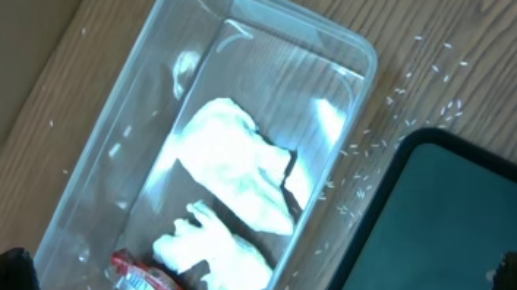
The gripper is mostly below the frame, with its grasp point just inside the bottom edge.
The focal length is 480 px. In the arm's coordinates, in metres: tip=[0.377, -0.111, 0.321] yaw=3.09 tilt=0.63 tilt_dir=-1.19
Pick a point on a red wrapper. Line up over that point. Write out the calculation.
Red wrapper: at (151, 289)
Spot straight below the gripper: (375, 192)
Error right in the image ≈ -0.204 m
Error up in the image ≈ -0.091 m
Image right, in the arm's axes = (cos(yaw), sin(yaw)) = (cos(3.09), sin(3.09)) = (-0.999, 0.052)
Image up, in the arm's axes = (-sin(yaw), cos(yaw)) = (-0.052, -0.999)
Move = error right × image right + error up × image up = -0.204 × (-0.999, 0.052) + (-0.091) × (-0.052, -0.999) = (0.209, 0.080) m
Goal = tip + move = (0.377, -0.111) + (0.209, 0.080) = (0.586, -0.031) m
Distance to move = √(0.209² + 0.080²) = 0.224 m
Lined up before moving (within 0.02 m)? 0.224 ≥ 0.02, so no
